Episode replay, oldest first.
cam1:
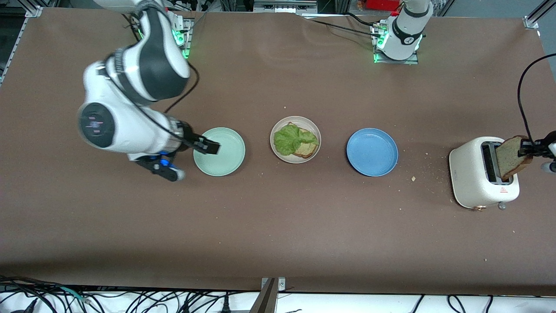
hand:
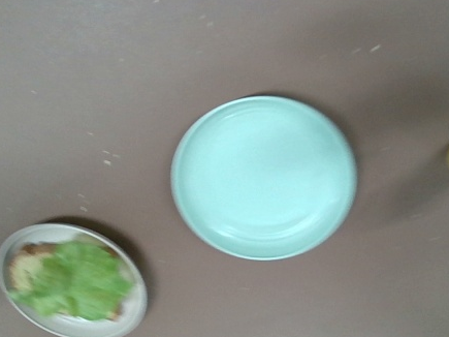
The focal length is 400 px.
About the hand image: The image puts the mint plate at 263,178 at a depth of 46.5 cm.
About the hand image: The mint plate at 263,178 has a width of 20.5 cm.
